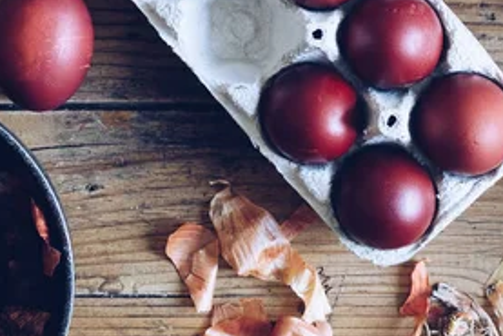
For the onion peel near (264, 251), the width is 2.6 centimeters.
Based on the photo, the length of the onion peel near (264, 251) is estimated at 7.3 centimeters.
